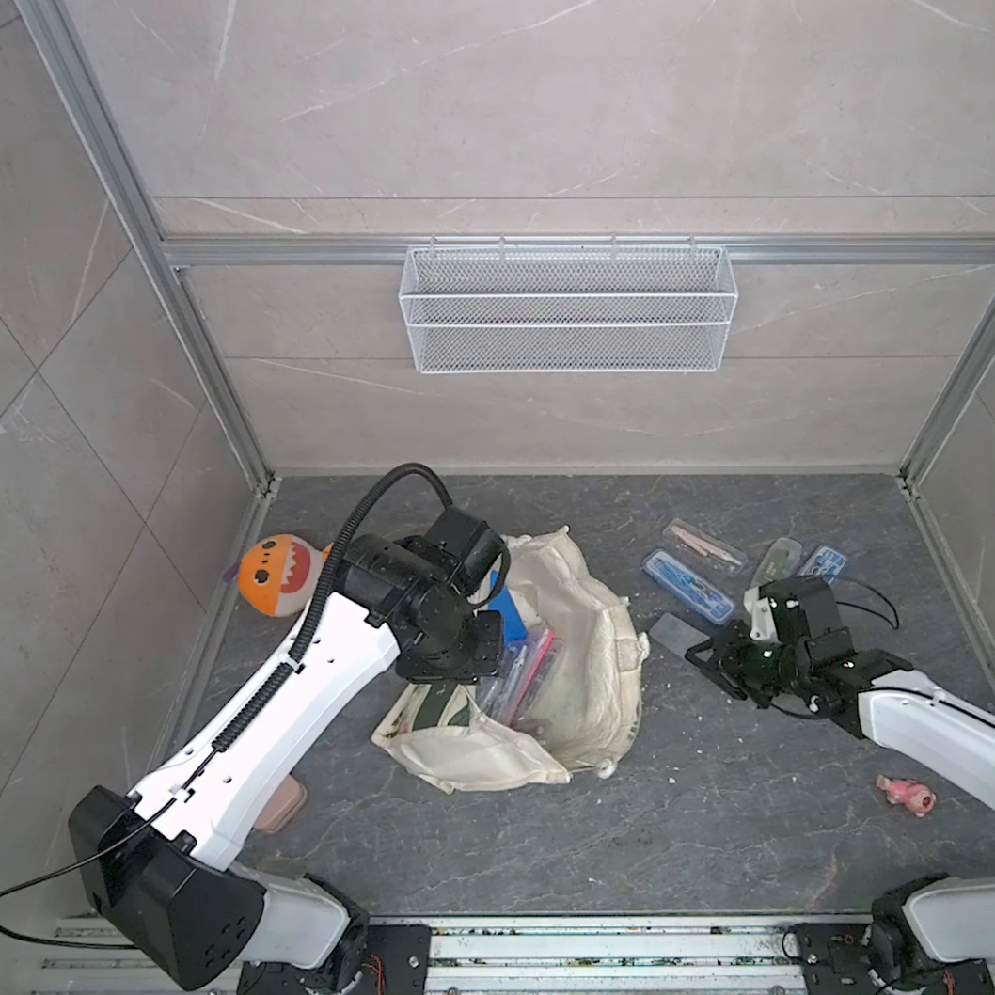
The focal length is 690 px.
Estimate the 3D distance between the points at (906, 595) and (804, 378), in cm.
38.1
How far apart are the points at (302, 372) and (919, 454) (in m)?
1.07
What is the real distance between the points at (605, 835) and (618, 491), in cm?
57.6
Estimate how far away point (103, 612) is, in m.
0.85
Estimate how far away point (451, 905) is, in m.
0.79
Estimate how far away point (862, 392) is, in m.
1.14
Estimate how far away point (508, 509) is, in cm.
118.2
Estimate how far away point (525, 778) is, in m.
0.75
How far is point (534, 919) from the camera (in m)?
0.79
